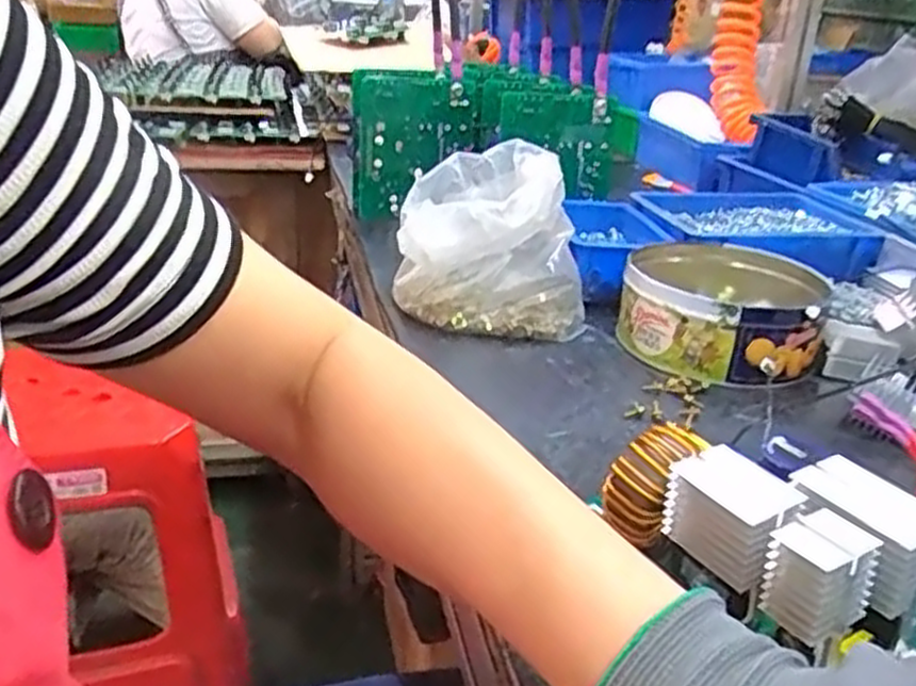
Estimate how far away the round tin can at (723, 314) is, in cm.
63.0
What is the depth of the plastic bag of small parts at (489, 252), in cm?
66.7
